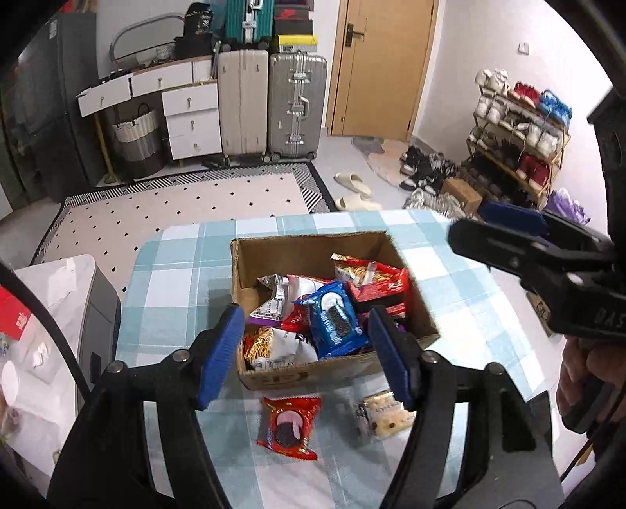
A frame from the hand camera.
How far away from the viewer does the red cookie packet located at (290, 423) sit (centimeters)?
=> around 20.8 cm
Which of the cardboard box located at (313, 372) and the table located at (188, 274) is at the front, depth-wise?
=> the cardboard box
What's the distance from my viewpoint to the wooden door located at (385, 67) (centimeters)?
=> around 166.2 cm
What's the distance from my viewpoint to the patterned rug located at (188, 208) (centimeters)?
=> around 122.3 cm
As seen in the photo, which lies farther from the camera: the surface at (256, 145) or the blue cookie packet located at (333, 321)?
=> the surface at (256, 145)
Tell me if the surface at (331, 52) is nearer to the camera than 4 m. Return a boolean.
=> true
